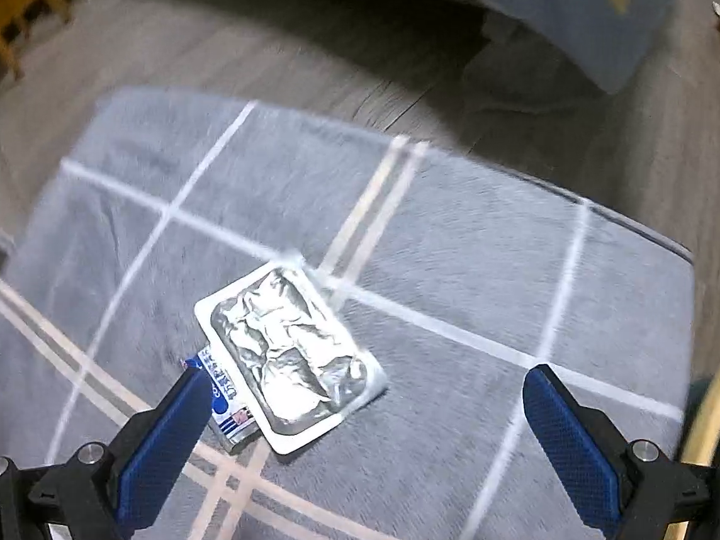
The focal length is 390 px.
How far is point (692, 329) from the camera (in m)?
0.192
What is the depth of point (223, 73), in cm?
61.9
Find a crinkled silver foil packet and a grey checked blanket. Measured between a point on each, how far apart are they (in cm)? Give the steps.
Crinkled silver foil packet: pixel (291, 352), depth ≈ 19.1 cm
Grey checked blanket: pixel (436, 295), depth ≈ 21.1 cm
Offset across the image ≈ 8.1 cm
Depth offset = 21.1 - 19.1 = 2.0 cm
Straight-line distance = √(offset across the image² + depth offset²) = √(8.1² + 2.0²) = 8.3 cm
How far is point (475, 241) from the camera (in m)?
0.222
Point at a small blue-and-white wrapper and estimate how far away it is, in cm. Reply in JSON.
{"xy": [226, 405], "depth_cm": 18.1}
